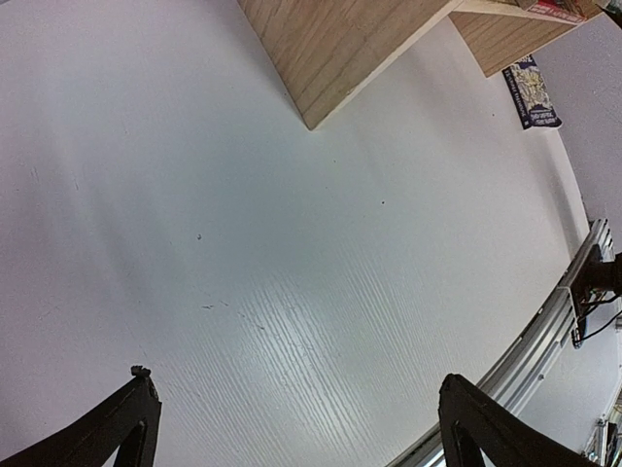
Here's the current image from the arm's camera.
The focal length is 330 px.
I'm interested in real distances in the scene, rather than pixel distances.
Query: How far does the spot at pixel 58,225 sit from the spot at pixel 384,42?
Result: 30.4 centimeters.
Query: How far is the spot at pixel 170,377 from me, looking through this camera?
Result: 25.7 centimeters.
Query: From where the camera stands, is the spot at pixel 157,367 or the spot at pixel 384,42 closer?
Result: The spot at pixel 384,42.
